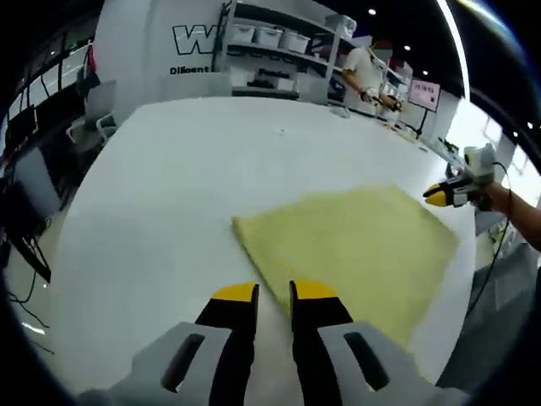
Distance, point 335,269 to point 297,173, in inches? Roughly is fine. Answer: ~7 in
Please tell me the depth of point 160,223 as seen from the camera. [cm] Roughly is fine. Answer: ~18 cm
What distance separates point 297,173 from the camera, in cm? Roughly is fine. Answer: ~30 cm
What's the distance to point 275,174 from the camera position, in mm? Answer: ~286 mm
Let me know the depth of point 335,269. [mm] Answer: ~165 mm
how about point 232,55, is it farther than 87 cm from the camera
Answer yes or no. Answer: yes
